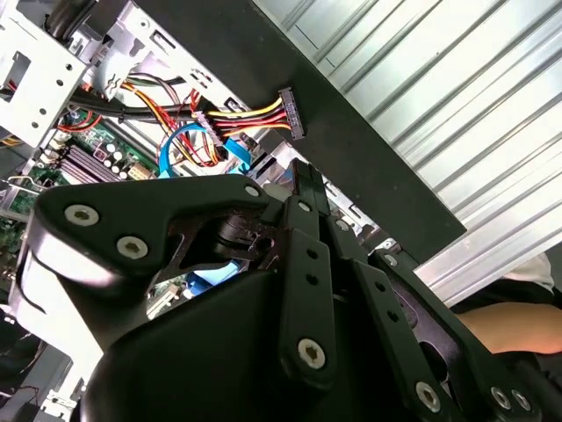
In this image, the depth of pixel (232, 290) is roughly 8 cm.
As the crow flies, pixel (147, 83) to pixel (235, 18) is 19 cm.
The range from the camera to pixel (235, 18) is 15 cm.
In this photo, of pixel (467, 352) and pixel (54, 29), the more distant one is pixel (54, 29).
Pixel (181, 88) lies at a distance from pixel (467, 352) of about 32 cm.
From the viewpoint of this photo, pixel (311, 48) is 32 cm away.
Seen from the camera, pixel (147, 83) lies at a depth of 31 cm.
Measured from the camera, pixel (181, 88) is 33 cm away.
